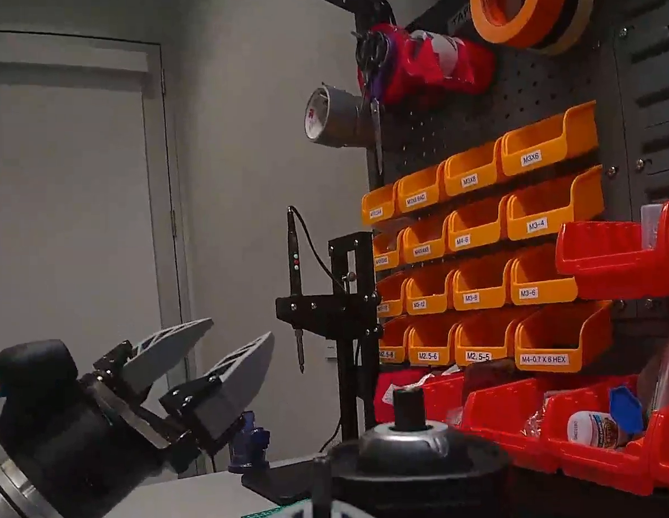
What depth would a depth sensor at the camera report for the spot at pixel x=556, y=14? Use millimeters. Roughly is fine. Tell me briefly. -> 587 mm or so.
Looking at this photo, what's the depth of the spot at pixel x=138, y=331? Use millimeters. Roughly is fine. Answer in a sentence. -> I'd say 2268 mm.
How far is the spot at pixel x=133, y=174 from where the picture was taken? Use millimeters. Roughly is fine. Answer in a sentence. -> The camera is 2354 mm from the spot at pixel x=133, y=174.
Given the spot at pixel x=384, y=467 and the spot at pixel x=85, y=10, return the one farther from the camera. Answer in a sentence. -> I'd go with the spot at pixel x=85, y=10.
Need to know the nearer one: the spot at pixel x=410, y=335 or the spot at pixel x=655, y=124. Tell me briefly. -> the spot at pixel x=655, y=124
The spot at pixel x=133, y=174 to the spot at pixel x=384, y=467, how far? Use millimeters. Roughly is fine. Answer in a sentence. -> My estimate is 2412 mm.
